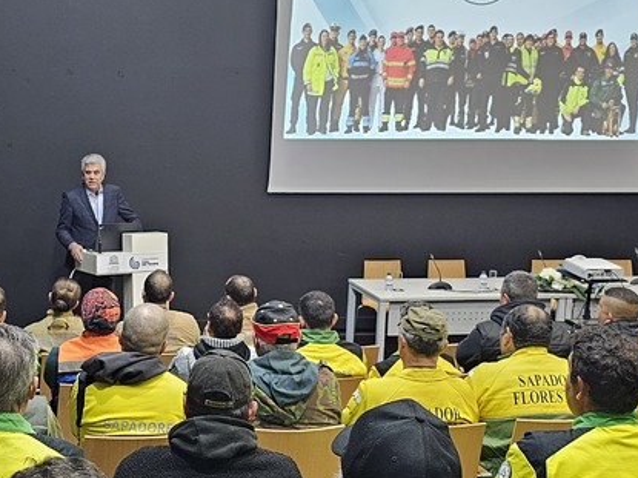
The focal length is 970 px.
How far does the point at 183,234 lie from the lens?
7.84 m

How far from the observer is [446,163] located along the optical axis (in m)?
8.40

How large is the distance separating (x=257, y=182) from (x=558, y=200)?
274 centimetres

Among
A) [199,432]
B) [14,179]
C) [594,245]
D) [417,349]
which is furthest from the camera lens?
[594,245]

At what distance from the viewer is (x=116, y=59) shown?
7465 mm

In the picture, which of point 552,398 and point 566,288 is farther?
point 566,288

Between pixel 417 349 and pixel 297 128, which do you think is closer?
pixel 417 349

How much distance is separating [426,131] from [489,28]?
3.21ft

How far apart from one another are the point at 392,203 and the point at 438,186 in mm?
419

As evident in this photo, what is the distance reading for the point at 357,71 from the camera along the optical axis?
8.06 metres

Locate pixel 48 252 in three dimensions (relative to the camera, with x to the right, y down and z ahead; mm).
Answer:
(-2127, 107, 7453)

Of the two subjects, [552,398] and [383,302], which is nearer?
[552,398]

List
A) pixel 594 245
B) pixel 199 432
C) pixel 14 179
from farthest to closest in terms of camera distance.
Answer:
pixel 594 245 → pixel 14 179 → pixel 199 432

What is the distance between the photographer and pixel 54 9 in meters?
7.26

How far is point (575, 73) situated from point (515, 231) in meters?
1.43

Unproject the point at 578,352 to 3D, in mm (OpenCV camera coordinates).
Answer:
(695, 309, 2710)

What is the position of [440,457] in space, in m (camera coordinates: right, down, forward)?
(0.19, 0.35, 1.57)

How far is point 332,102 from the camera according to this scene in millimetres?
8027

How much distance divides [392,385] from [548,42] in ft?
18.5

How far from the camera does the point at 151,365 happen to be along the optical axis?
3.27 m

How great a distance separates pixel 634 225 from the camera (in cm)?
908

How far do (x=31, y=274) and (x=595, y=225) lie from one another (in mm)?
4954

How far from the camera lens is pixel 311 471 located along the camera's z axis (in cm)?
342
